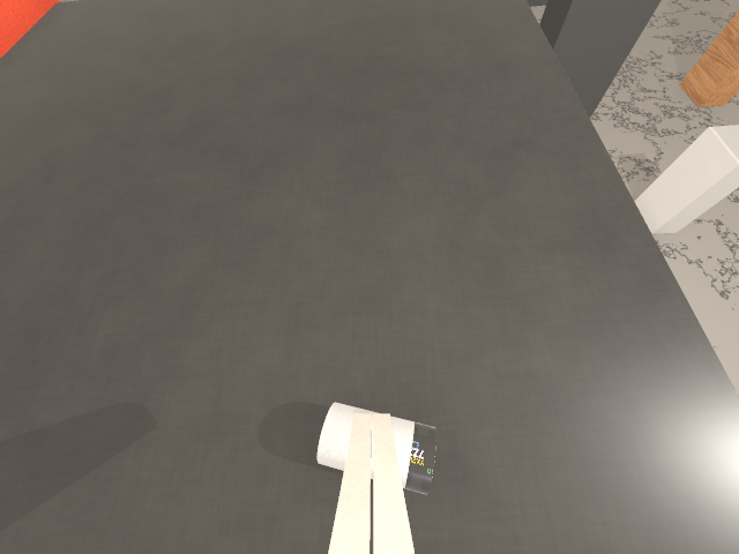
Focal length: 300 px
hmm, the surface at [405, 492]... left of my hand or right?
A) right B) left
A) right
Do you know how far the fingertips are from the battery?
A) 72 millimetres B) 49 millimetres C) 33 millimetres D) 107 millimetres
A) 72 millimetres
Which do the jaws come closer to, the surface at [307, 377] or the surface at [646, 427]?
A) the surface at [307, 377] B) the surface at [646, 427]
A) the surface at [307, 377]
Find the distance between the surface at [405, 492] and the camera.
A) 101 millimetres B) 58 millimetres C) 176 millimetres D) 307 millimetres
C) 176 millimetres
